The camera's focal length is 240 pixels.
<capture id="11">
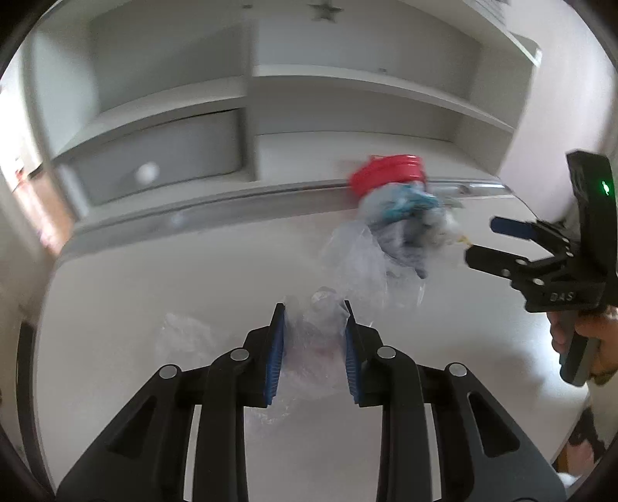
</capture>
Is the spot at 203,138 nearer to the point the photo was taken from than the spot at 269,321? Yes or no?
No.
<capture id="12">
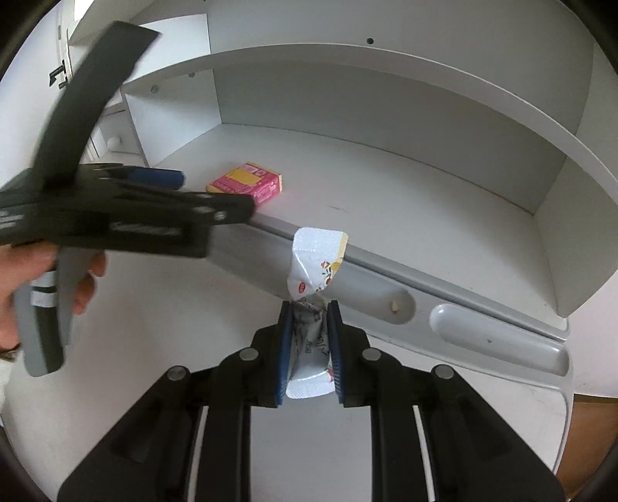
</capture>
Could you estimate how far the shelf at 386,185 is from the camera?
21.1 centimeters.
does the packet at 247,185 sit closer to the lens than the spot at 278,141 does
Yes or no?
Yes.
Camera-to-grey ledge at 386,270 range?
15.2 centimeters.
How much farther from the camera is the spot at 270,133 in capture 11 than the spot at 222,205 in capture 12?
24.1 centimeters.
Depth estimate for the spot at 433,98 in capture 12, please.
18.0 centimeters.
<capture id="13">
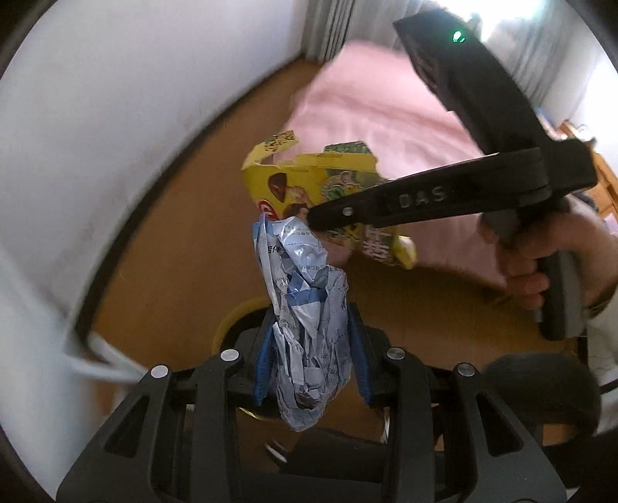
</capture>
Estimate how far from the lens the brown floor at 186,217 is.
83.5 centimeters.
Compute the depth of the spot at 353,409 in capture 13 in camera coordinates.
57.5 centimeters.
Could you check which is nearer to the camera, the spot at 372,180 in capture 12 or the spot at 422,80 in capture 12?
The spot at 422,80 in capture 12.
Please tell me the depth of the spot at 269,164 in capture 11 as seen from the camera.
29.7 centimeters.
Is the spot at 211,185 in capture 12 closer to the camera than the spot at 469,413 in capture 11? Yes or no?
No.
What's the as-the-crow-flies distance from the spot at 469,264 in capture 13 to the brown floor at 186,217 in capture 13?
96.5 centimeters.
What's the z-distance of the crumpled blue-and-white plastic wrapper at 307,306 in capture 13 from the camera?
10.6 centimeters.
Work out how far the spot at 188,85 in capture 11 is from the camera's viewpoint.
24.3 centimeters.
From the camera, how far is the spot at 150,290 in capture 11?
16.8 centimeters.
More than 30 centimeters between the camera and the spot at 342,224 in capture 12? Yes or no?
No.
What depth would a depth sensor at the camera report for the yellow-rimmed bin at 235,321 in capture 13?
45.3 centimeters.
